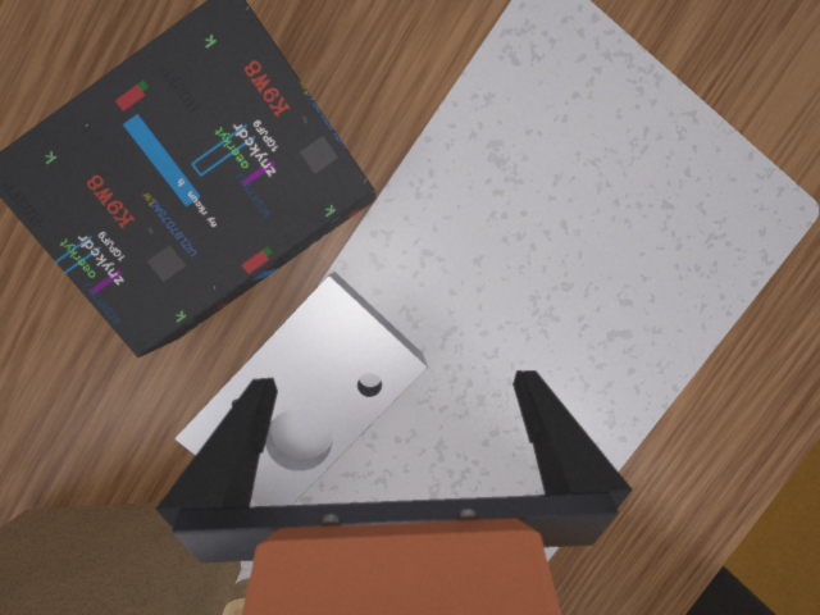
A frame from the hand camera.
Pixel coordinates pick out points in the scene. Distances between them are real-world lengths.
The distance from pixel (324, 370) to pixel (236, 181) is 10.3 cm.
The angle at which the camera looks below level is 80°.
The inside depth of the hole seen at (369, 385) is 1.6 cm.
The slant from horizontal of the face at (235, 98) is 0°.
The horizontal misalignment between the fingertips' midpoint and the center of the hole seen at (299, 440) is 7.6 cm.
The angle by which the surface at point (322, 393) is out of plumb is 90°.
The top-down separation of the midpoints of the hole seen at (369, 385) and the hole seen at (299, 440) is 5.0 cm.
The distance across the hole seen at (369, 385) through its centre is 1.4 cm.
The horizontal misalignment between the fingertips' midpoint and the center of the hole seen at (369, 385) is 2.9 cm.
